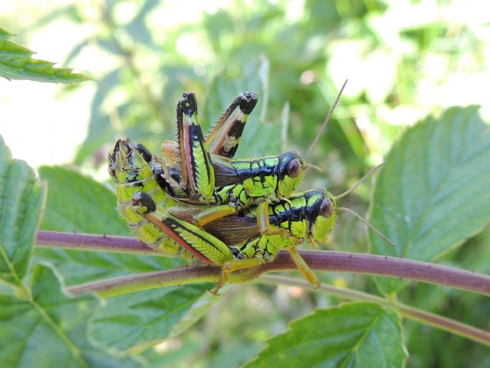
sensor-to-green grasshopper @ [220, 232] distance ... 7.9 cm
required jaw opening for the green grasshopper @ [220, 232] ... 0.8 cm
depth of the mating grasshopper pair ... 8.1 cm
